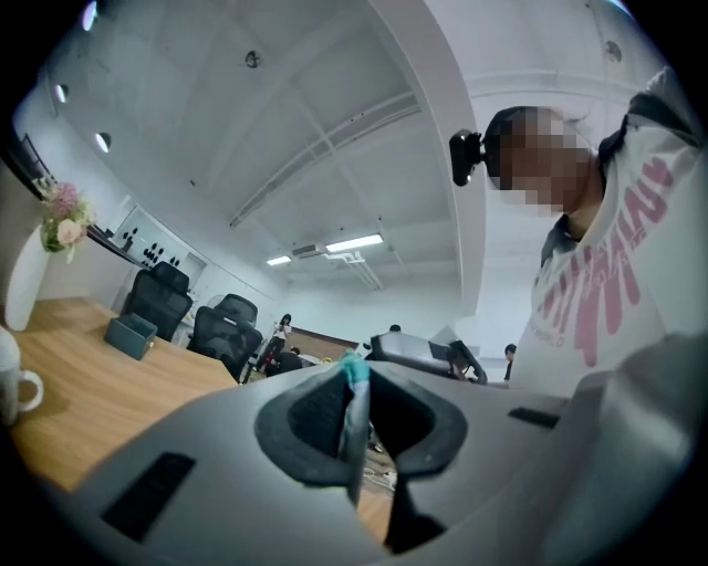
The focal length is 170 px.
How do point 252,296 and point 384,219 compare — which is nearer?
point 384,219

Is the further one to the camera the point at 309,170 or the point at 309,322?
the point at 309,322

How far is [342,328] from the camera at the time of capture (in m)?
3.936

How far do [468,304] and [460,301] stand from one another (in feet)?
2.951

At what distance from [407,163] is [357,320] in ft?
10.647

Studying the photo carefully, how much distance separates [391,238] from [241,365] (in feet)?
10.080

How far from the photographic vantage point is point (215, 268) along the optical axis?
4.111 meters

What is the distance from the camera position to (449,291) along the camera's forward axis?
3145 millimetres

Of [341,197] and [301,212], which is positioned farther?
[301,212]

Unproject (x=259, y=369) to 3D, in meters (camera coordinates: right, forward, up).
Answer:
(-2.246, 3.343, -2.110)

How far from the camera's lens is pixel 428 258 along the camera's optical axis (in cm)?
332.3

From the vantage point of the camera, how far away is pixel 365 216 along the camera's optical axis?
3015mm

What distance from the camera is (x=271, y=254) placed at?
5.355m

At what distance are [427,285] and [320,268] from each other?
250.5 cm

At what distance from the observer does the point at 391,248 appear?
2.818m

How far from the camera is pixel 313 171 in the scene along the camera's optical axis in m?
2.299

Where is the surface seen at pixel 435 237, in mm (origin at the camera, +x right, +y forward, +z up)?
(1481, 2857, 801)

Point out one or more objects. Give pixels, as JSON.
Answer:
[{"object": "pouch fabric", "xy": [355, 387]}]
